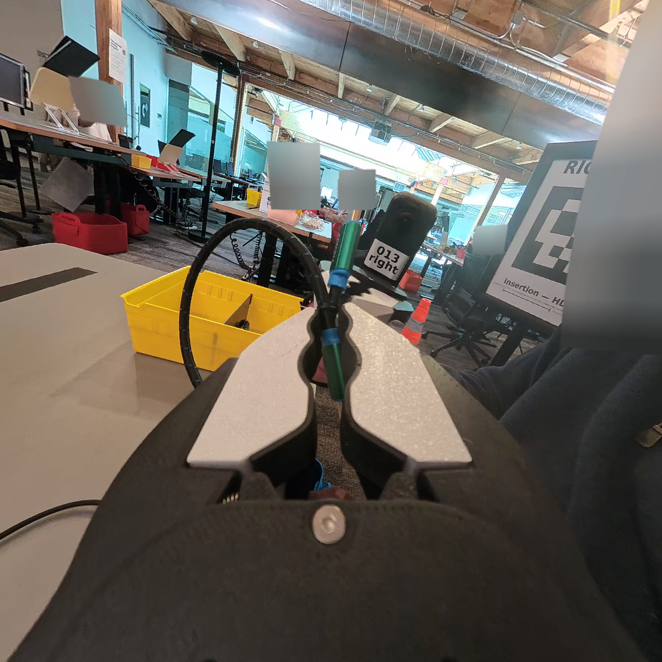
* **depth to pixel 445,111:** 3.55 m.
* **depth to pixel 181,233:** 3.76 m.
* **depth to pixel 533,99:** 3.45 m.
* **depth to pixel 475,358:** 2.66 m.
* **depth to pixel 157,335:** 0.44 m.
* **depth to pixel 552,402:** 0.27 m.
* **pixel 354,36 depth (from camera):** 3.25 m.
